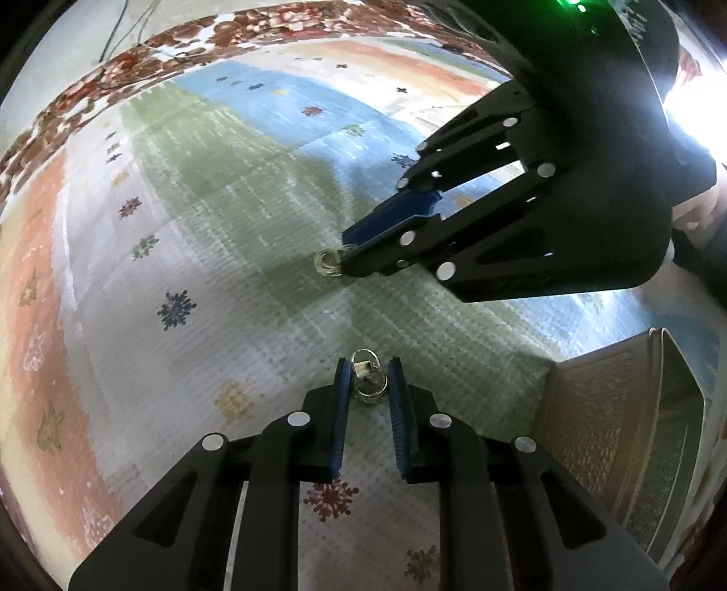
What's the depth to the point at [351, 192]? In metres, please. Depth: 0.177m.
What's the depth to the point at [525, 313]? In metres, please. Depth: 0.147m.
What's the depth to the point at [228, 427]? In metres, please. Depth: 0.102m.
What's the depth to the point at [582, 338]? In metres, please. Depth: 0.138m.
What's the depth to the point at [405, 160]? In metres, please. Depth: 0.203m.
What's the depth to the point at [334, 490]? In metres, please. Depth: 0.097m.
